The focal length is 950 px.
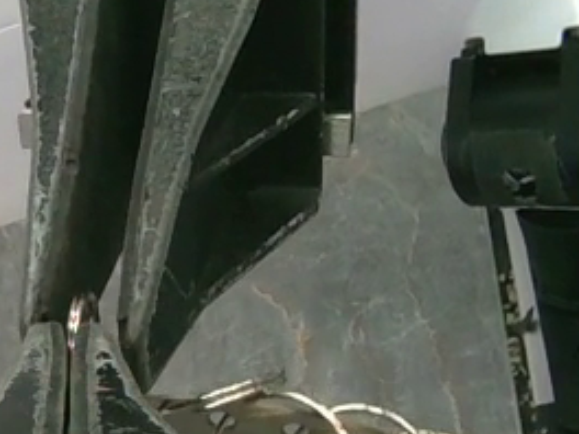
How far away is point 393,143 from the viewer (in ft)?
2.423

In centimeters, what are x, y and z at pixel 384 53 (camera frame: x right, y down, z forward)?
(7.0, -13.0, 79.2)

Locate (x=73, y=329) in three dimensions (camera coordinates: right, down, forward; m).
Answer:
(-0.033, 0.017, 0.143)

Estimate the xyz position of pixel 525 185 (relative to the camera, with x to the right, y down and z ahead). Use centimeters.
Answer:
(10.0, -1.4, 45.3)

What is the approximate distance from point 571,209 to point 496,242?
12.8 cm

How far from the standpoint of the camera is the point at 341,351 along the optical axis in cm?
57.6

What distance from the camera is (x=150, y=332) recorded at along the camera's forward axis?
148 mm

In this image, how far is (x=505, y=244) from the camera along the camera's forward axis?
1.975 ft

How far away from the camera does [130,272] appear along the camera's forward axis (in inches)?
5.90

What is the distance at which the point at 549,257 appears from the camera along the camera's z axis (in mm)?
507

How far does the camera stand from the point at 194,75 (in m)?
0.162

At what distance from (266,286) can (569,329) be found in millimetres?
208

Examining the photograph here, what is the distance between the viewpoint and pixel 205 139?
6.64 inches

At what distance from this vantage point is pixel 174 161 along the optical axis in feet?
0.516
